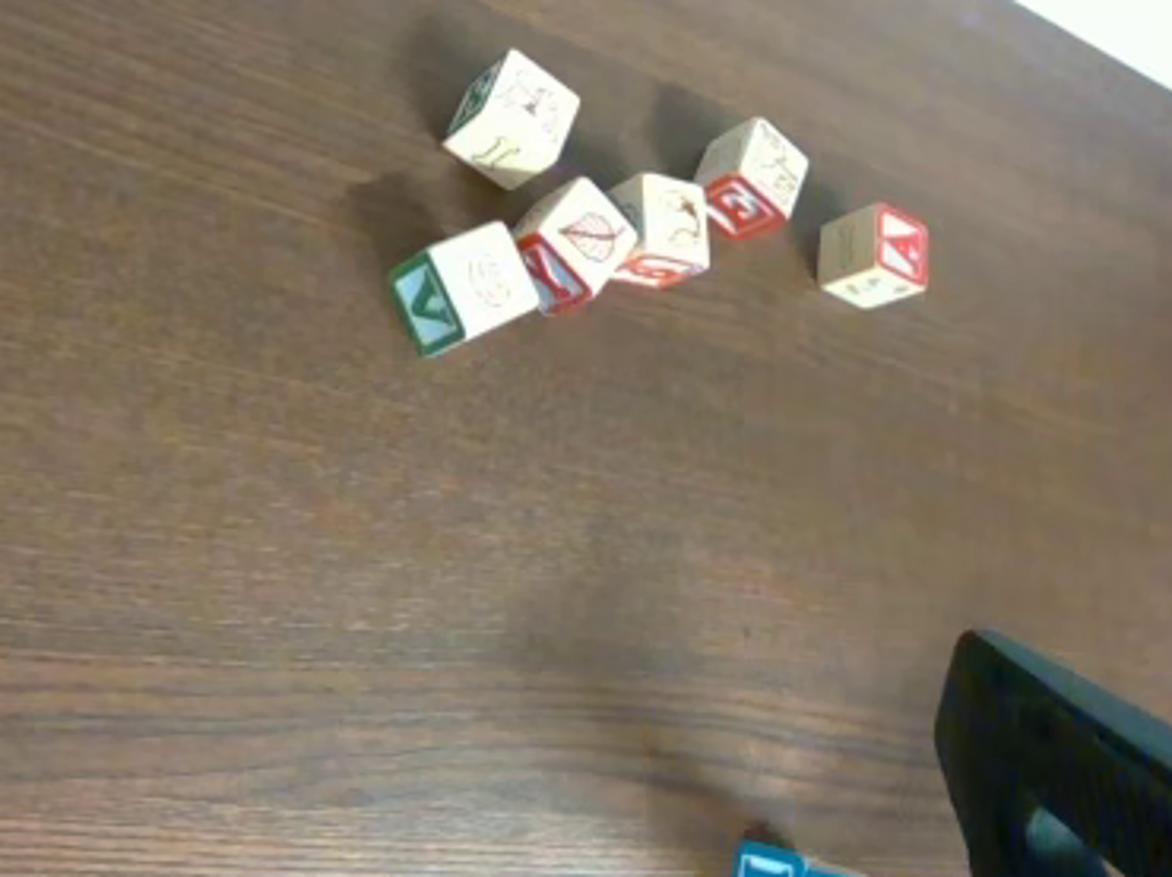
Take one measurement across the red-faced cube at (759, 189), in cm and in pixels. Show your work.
Actual size ≈ 4.2 cm
Endpoints: (712, 142), (786, 216)
Apparent size = √((786 - 712)² + (216 - 142)²) = 105 px
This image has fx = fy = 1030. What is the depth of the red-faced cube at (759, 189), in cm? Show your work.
Distance from the camera = focal length · actual size / apparent size = 1030 · 4.2 / 105 = 41.2 cm
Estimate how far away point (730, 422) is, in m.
0.392
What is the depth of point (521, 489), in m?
0.340
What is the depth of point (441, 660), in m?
0.311
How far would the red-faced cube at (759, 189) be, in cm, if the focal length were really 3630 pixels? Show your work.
Distance from the camera = focal length · actual size / apparent size = 3630 · 4.2 / 105 = 145.2 cm
